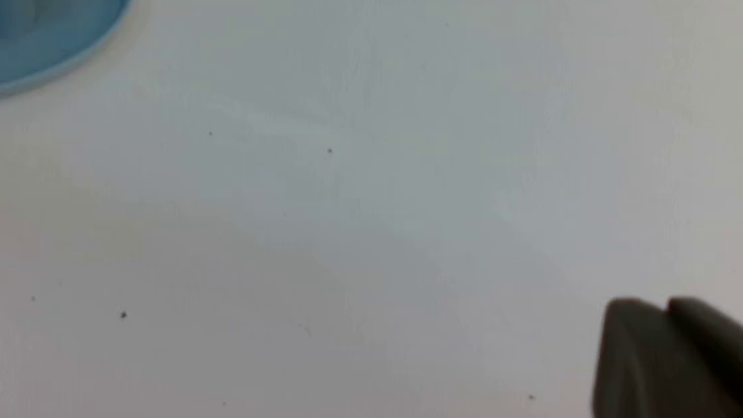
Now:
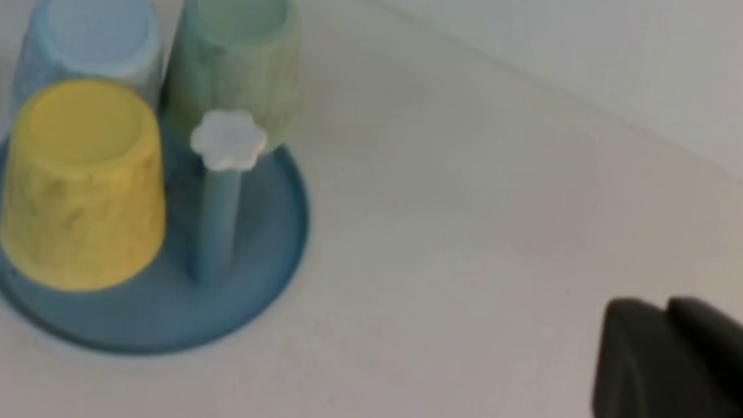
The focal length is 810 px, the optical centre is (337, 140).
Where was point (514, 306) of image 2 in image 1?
[390, 36]
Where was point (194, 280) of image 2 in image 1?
out of view
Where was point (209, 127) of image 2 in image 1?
out of view
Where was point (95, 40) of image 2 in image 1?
out of view
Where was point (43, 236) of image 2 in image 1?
out of view
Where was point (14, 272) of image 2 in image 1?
out of view
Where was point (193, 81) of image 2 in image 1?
out of view
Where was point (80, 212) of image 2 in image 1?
out of view
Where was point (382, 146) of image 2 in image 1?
out of view
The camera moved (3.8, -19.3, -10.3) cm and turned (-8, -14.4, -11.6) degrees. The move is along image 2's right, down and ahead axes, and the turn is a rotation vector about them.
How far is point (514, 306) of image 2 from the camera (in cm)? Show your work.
In image 1: (390, 36)
Lens distortion: small
Without the rotation = (390, 36) rotated by (8, 14.4, 11.6) degrees = (640, -55)
Parallax in y = -55 - 306 = -361 px
Pixels from centre = -55 - 140 = -195 px
Depth = (focal length * move down - pixels from centre * move ahead) / parallax = (810 * (-19.3) - (-195) * (-10.3)) / (-361) = (-15633 - 2008.5) / (-361) = -17641.5 / (-361) = 48.9 cm
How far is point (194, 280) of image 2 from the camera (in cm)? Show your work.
In image 1: out of view, so can't triangulate
Depth: about 45.7 cm
